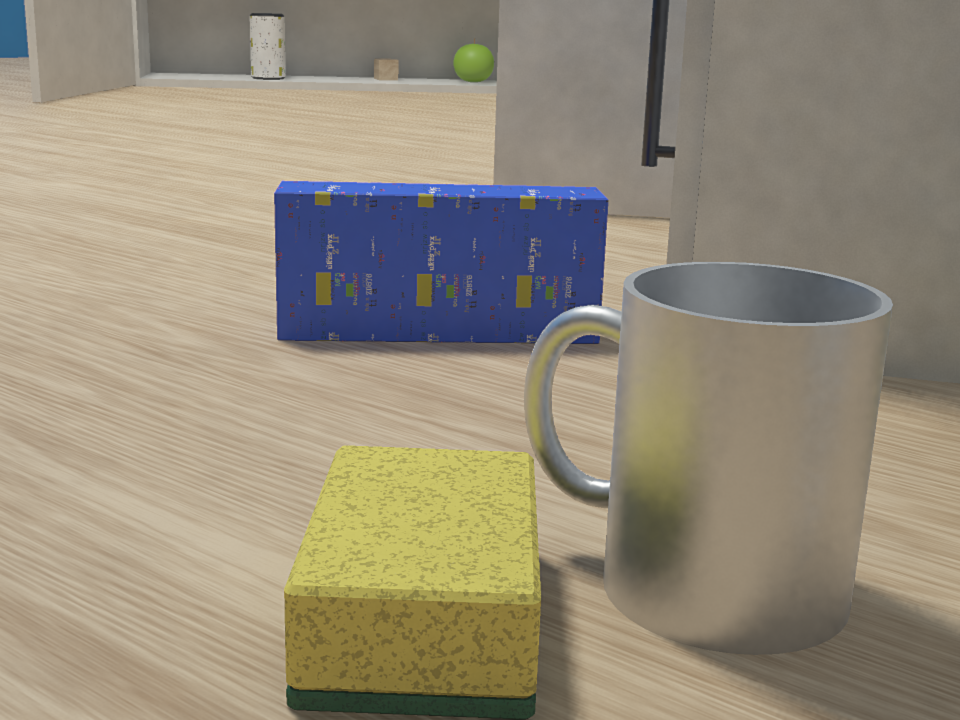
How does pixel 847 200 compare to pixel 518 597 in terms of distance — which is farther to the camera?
pixel 847 200

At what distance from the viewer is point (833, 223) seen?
61.7 cm

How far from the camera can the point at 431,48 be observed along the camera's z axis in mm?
2422

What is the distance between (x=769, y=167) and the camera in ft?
2.023

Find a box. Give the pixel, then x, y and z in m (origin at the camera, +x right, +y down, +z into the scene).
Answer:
(434, 260), at (-0.025, -0.055, 0.652)

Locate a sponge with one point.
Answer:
[417, 586]

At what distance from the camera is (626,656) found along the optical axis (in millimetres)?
356

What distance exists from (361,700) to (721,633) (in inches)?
4.40

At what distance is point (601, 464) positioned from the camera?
501mm

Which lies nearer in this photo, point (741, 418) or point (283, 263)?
point (741, 418)

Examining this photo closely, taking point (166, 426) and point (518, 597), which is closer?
point (518, 597)

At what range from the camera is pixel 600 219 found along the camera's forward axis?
2.138 ft

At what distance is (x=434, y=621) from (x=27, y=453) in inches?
9.96

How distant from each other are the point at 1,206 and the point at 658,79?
58.1 cm

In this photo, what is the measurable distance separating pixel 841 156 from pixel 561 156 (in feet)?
1.532

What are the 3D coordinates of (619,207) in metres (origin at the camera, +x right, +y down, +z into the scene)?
(0.124, -0.136, 1.057)

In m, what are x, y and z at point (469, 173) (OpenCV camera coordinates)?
(-0.011, -0.203, 1.289)

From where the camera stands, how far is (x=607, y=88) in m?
1.029

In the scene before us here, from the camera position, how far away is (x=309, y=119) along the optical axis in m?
1.760
